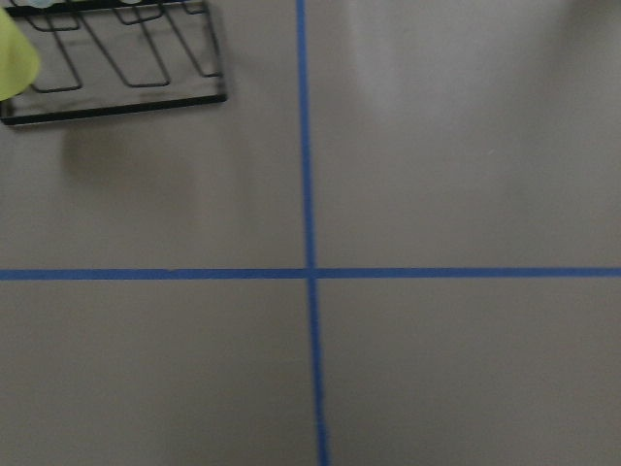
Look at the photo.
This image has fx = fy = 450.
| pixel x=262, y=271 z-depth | 17.1 inches |
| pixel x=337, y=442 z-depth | 15.9 inches |
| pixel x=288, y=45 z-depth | 18.9 inches |
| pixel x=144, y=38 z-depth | 18.9 inches |
